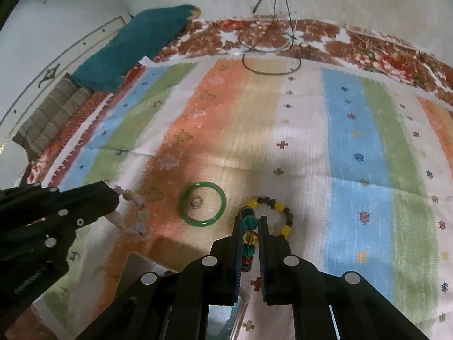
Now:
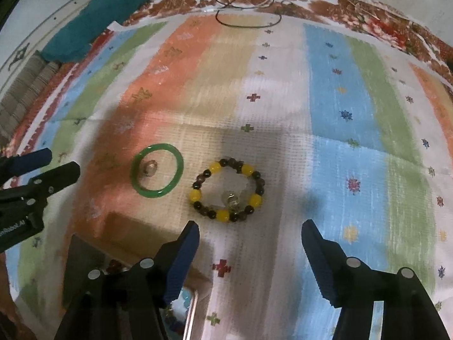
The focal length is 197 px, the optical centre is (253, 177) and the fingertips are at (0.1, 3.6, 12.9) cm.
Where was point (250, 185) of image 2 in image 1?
[281, 218]
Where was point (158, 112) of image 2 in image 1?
[200, 153]
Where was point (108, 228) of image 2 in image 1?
[156, 250]
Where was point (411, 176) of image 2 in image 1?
[415, 206]
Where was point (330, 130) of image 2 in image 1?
[346, 171]
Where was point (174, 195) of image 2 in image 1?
[218, 226]
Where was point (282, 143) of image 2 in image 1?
[306, 184]
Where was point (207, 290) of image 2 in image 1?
[246, 300]
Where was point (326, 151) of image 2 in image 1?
[342, 190]
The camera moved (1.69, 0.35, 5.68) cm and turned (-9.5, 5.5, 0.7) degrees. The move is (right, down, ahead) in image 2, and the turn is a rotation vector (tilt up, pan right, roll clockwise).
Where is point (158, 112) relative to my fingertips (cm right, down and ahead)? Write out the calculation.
Same point in image 1: (200, 153)
Lens distortion: too large to triangulate
Depth: about 25.8 cm
Right of the camera: about -14.2 cm
Down from the camera: about -9.7 cm
From the fingertips = (right, down, depth) - fingertips = (-14.2, -9.7, 25.8) - (0.1, 3.6, 12.9) = (-14.3, -13.3, 12.9) cm
Between the fingers? no
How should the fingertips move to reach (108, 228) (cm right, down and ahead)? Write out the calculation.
Same point in image 1: (156, 250)
Lens distortion: too large to triangulate
Depth: about 18.9 cm
Right of the camera: about -17.9 cm
Down from the camera: about 6.4 cm
From the fingertips = (right, down, depth) - fingertips = (-17.9, 6.4, 18.9) - (0.1, 3.6, 12.9) = (-18.0, 2.8, 6.0) cm
Between the fingers? no
